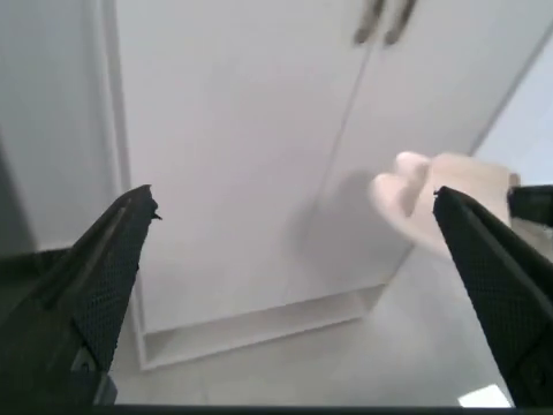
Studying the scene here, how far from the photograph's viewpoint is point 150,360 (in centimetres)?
71.5

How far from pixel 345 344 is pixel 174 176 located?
59.3 cm

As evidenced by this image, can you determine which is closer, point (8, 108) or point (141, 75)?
point (141, 75)

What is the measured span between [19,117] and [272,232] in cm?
44.5

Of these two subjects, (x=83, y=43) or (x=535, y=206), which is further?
(x=83, y=43)

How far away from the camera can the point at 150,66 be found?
0.336m

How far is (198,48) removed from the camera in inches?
13.52

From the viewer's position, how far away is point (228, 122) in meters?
0.409

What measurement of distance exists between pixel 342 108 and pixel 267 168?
0.117 metres

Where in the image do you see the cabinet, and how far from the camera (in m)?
(233, 137), 0.426 m

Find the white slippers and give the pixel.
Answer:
[429, 197]

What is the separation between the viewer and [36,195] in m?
0.692

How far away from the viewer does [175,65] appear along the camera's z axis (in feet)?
1.131

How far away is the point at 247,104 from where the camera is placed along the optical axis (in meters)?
0.403

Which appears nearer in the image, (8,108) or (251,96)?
(251,96)

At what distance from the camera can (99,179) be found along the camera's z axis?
0.723 metres

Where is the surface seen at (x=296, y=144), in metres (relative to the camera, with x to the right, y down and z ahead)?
(0.025, -0.078, 0.470)

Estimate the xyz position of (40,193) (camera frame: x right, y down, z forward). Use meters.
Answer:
(-0.445, -0.027, 0.692)

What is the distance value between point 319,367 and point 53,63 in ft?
2.415
